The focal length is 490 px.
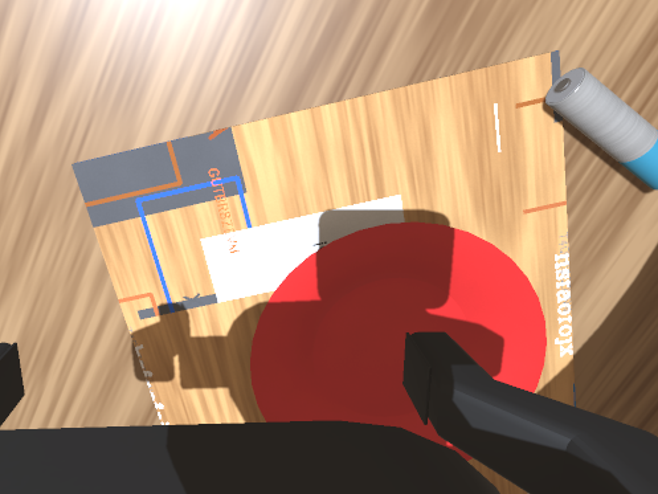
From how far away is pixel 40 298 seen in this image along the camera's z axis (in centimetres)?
22.1

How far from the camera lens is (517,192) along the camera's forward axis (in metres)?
0.238

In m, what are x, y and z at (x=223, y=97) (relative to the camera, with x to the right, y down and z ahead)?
(-0.046, -0.065, 0.204)

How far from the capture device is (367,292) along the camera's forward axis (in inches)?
9.42

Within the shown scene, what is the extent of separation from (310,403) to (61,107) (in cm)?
18.2

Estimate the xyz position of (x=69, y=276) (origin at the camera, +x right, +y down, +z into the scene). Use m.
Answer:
(-0.124, 0.014, 0.220)

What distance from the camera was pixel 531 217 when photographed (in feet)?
0.798

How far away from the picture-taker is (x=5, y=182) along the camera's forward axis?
20.1 cm

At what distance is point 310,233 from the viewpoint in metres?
0.229

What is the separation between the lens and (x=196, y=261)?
0.225m

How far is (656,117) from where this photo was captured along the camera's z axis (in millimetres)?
238
